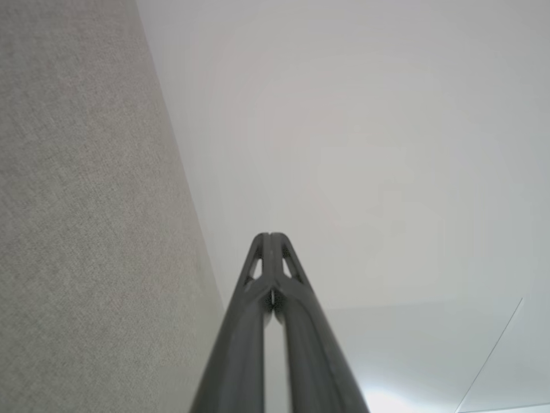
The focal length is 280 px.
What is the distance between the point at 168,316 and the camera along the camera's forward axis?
281mm

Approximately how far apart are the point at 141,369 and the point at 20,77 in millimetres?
227

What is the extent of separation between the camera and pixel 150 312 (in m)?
0.251

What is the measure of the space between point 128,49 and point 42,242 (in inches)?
7.47

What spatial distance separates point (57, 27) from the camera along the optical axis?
0.172m

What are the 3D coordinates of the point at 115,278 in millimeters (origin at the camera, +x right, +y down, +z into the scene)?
(-120, 54, 210)

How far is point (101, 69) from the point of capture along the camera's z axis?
21.2cm

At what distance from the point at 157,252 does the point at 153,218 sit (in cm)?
3.3

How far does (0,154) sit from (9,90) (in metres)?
0.036

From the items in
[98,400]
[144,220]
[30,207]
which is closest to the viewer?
[30,207]

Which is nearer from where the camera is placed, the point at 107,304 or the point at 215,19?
the point at 107,304

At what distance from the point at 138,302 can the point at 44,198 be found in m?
0.116

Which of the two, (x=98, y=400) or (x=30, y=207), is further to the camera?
(x=98, y=400)

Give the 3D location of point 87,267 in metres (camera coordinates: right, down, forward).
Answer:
(-0.125, 0.040, 0.186)

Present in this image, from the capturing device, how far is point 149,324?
9.72 inches

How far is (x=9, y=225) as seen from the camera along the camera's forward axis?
0.458ft

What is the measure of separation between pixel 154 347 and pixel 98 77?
0.761 ft

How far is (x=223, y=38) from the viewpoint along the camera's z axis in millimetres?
435

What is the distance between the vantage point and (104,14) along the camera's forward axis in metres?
0.221

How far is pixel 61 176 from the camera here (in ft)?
0.559

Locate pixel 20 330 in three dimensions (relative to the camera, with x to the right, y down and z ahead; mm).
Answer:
(-134, 66, 143)

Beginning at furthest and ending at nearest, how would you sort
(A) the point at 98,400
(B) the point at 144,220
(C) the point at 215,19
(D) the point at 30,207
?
(C) the point at 215,19 > (B) the point at 144,220 > (A) the point at 98,400 > (D) the point at 30,207

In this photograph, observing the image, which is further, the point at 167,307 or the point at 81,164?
the point at 167,307
